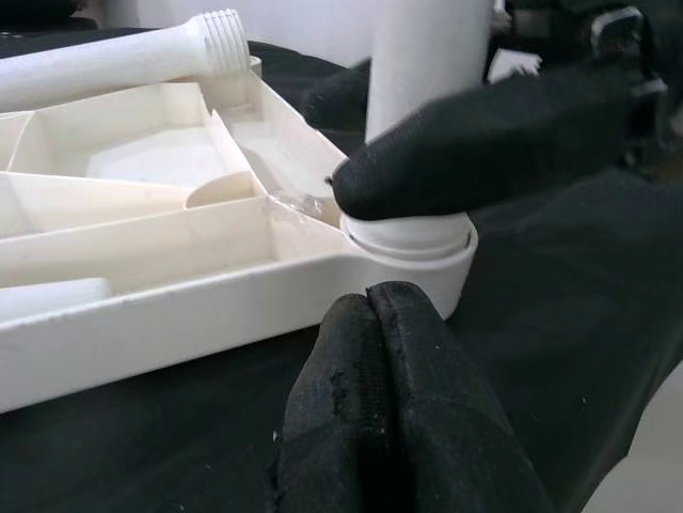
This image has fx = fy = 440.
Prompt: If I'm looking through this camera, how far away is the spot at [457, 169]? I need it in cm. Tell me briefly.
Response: It's roughly 10.0 cm from the lens.

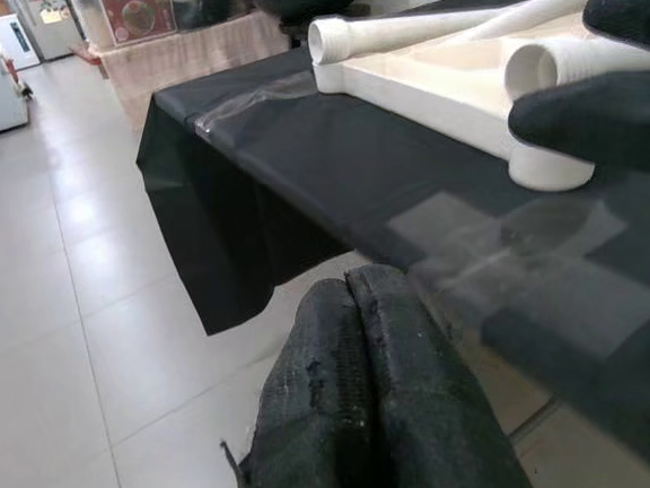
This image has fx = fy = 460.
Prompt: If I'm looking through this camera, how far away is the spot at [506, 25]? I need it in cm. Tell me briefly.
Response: It's roughly 53.4 cm from the lens.

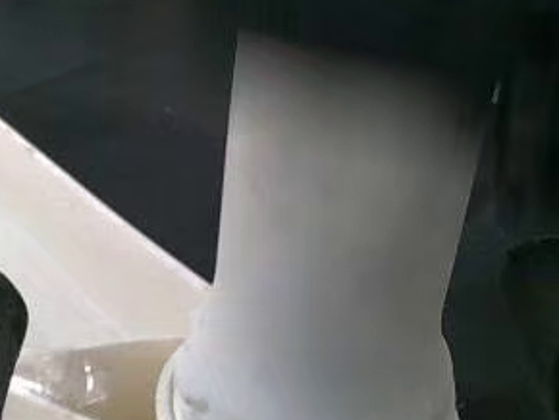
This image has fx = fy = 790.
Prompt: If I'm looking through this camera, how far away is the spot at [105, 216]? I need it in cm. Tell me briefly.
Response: It's roughly 20.5 cm from the lens.

